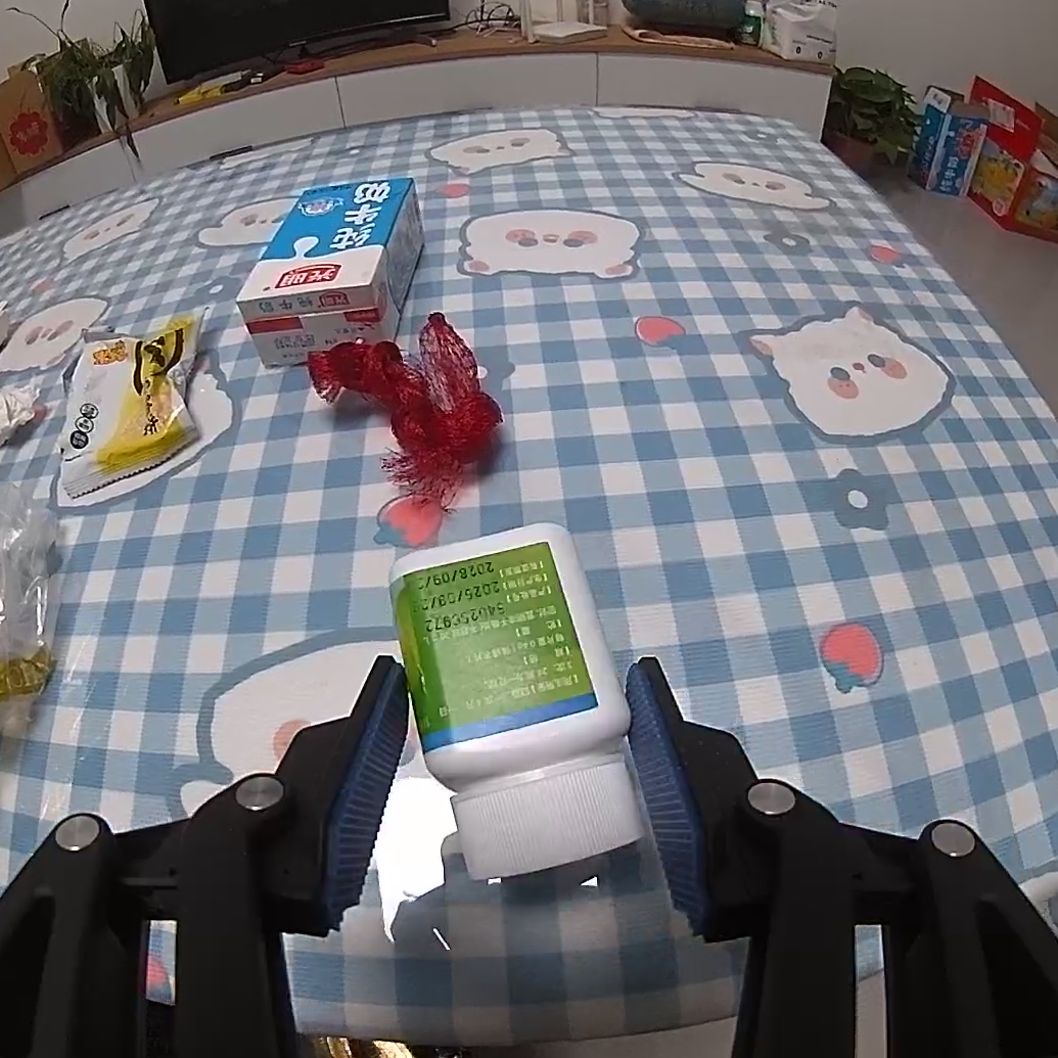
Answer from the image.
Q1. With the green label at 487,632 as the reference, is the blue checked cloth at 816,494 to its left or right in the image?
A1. right

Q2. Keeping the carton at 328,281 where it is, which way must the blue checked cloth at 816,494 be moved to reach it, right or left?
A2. left

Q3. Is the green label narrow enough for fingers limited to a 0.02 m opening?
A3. No

